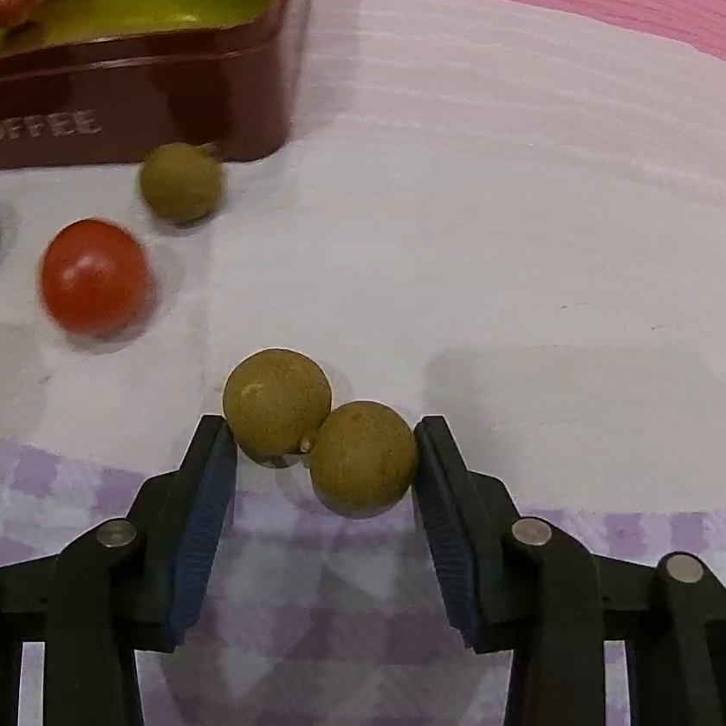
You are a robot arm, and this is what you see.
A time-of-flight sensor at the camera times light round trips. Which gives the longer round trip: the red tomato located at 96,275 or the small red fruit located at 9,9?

The small red fruit

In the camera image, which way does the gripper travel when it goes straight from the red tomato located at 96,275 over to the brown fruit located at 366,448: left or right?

Right

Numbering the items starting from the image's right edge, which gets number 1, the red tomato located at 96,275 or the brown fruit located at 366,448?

The brown fruit

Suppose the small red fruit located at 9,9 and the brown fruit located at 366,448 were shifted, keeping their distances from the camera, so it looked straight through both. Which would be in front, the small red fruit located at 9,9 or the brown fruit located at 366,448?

The brown fruit

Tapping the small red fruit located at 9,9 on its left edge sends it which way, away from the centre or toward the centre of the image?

Toward the centre

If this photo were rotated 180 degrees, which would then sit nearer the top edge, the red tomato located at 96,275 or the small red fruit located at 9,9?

The red tomato

